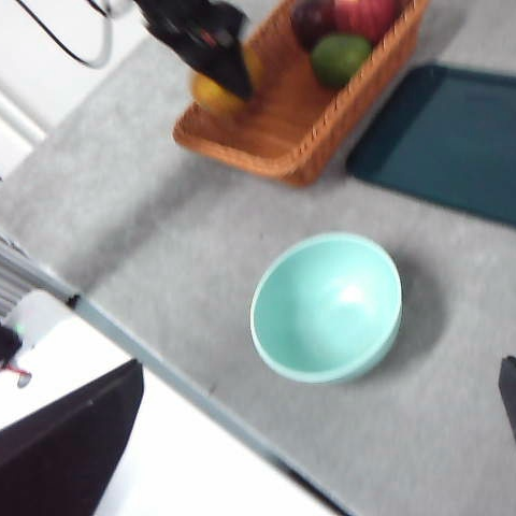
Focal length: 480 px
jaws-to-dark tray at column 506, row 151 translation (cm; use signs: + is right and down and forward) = [16.5, -0.3, 33.4]
